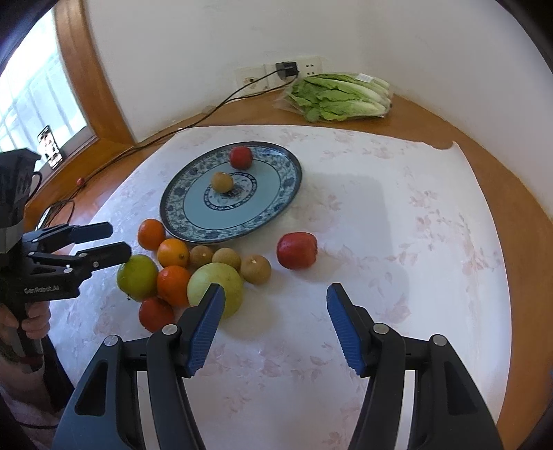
1. Find the distance between the red apple @ 296,250 and the camera. Measure in millimeters. A rough figure will do.
About 162 mm.
2. Guess how far point 254,306 is from the lens. Measure in millimeters. A rough figure will do.
I'd say 165 mm.
3. Camera-to-point 251,273 range? Measure in millimeters. A rough figure will do.
About 162 mm.
